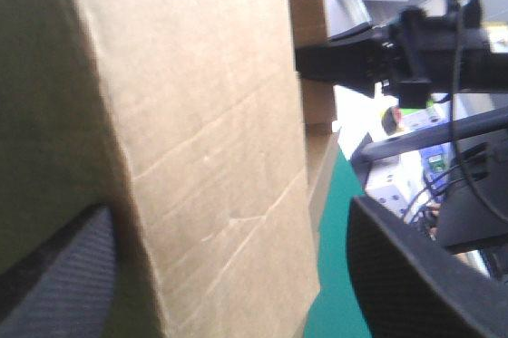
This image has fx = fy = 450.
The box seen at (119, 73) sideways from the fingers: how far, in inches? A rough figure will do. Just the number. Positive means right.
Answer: -1
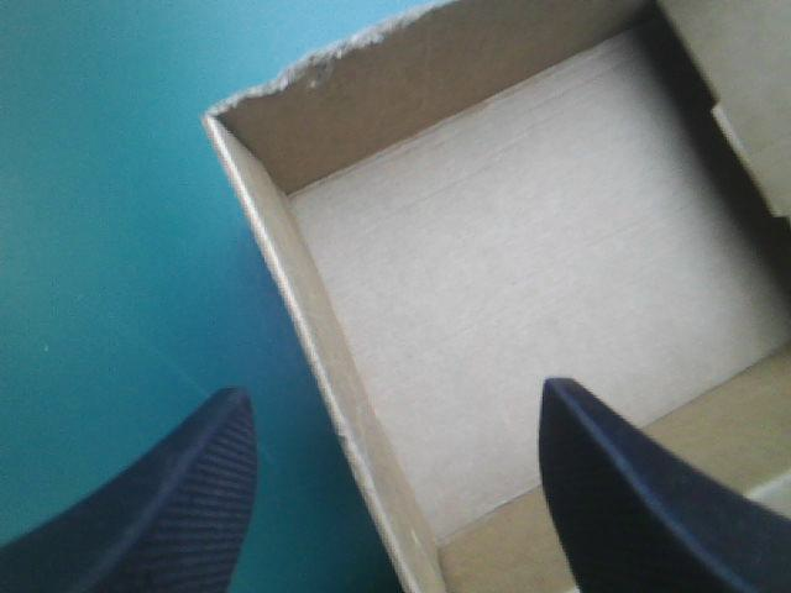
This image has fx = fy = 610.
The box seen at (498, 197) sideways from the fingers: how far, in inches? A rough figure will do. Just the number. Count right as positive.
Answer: 2
